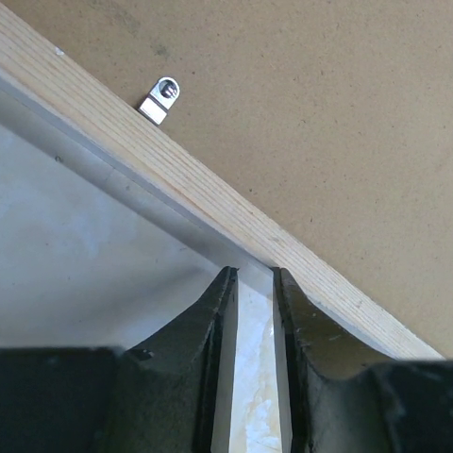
Which is in closer range of the fingertips, the small metal clip at [163, 94] or the brown backing board at [416, 126]? Answer: the small metal clip
